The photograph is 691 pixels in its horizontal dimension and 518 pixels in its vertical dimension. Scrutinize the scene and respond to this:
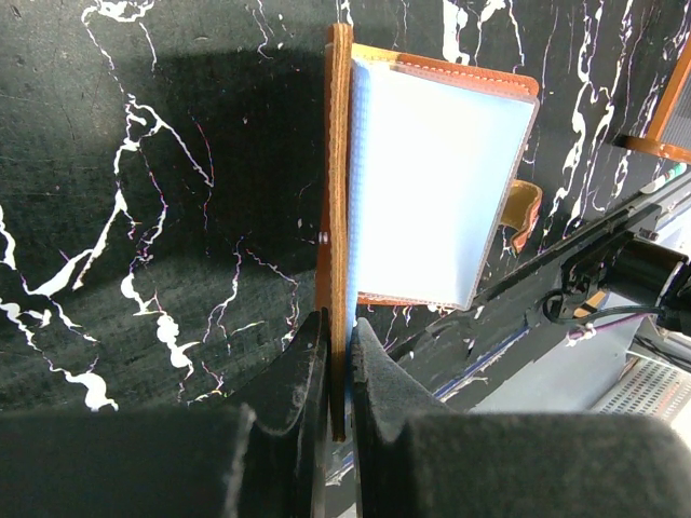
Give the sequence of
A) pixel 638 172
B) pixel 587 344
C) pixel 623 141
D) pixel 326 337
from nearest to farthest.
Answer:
pixel 326 337
pixel 623 141
pixel 638 172
pixel 587 344

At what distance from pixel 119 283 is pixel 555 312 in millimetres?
405

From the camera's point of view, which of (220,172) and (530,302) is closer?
(220,172)

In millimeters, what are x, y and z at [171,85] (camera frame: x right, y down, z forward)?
(-56, -56, 150)

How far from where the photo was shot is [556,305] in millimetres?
447

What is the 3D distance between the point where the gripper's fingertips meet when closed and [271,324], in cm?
8.0

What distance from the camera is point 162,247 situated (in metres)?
0.170

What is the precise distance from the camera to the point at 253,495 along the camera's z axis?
0.042 meters

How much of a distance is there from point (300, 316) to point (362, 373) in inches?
5.60

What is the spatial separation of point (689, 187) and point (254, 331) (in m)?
0.627

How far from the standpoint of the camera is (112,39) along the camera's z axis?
134 millimetres

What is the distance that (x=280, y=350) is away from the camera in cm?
23.3

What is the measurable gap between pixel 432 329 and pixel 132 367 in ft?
0.667

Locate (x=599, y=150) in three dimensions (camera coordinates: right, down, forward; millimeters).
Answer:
(206, -88, 376)

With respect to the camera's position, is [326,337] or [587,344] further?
[587,344]

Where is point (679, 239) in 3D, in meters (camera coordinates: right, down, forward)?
(0.483, -0.029, 0.668)

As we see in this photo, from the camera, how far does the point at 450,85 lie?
0.454ft

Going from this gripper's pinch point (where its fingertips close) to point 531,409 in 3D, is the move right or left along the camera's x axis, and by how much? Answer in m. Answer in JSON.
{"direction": "right", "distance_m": 0.016}

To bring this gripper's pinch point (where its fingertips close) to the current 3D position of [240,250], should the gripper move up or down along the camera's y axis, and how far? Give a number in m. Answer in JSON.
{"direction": "up", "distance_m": 0.023}

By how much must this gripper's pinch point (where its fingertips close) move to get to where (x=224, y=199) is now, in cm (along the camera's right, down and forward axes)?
(-4.4, -4.2, 2.9)

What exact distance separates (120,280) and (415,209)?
0.108 m

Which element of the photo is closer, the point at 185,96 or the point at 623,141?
the point at 185,96

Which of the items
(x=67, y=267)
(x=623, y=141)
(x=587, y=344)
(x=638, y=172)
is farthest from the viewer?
(x=587, y=344)

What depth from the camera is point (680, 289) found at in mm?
430

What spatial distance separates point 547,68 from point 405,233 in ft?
0.596

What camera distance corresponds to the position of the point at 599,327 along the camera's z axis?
0.558m

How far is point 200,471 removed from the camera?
0.102 feet
